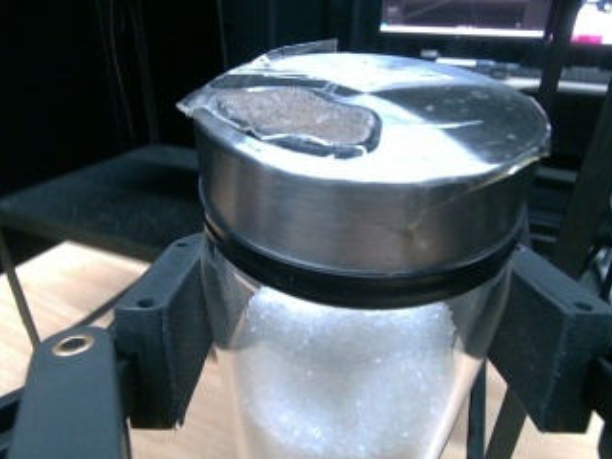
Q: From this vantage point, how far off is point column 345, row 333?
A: 6.1 cm
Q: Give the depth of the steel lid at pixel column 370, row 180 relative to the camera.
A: 5.0 cm
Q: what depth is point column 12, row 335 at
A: 44.0 cm
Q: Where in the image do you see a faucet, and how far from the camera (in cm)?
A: not visible
